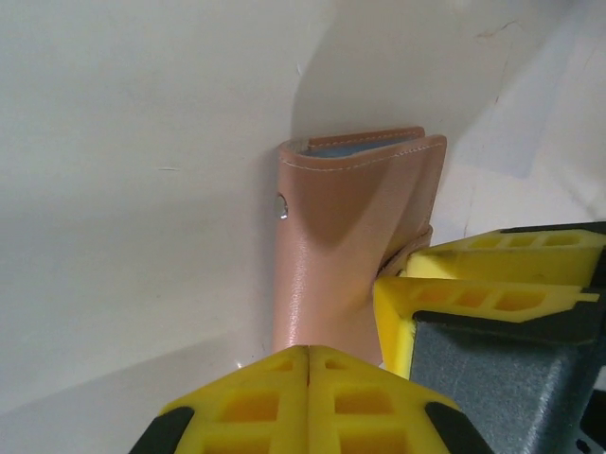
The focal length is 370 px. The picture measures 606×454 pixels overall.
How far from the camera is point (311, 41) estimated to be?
100 millimetres

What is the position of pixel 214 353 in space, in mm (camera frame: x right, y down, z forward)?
(-28, 41, 119)

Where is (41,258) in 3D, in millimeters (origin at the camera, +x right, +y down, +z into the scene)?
(-54, 7, 76)

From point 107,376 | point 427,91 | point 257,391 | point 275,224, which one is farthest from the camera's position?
point 427,91

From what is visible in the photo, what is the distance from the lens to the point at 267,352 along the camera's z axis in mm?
137

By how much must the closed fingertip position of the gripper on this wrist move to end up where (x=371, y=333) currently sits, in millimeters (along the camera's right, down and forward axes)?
(24, 5, 46)

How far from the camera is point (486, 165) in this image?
8.13 inches

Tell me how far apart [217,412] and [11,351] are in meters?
0.05

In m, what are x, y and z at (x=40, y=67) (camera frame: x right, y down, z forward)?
(-0.046, -0.028, 0.065)

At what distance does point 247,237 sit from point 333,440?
0.07 meters

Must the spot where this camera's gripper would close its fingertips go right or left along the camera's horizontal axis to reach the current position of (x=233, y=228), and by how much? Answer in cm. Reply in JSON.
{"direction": "left", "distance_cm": 2.1}

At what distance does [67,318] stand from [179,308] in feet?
0.09

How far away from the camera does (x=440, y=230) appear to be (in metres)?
0.20

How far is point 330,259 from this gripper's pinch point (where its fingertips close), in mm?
29

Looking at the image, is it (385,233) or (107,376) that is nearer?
(107,376)

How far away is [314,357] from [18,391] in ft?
0.22

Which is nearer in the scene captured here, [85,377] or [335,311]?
[85,377]

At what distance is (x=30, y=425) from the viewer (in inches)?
3.42

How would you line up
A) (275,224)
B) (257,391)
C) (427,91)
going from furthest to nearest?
1. (427,91)
2. (275,224)
3. (257,391)

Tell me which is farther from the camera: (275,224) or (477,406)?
(275,224)

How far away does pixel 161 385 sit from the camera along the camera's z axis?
10.9 centimetres

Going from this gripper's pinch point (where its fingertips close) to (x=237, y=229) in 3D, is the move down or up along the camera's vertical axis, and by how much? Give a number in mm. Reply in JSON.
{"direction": "up", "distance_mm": 34}

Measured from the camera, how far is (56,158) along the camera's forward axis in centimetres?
7.1

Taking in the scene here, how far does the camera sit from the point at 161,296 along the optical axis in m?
0.10

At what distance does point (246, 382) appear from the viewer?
2.85 inches

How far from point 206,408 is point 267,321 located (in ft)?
0.22

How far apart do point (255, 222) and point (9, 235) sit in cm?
5.8
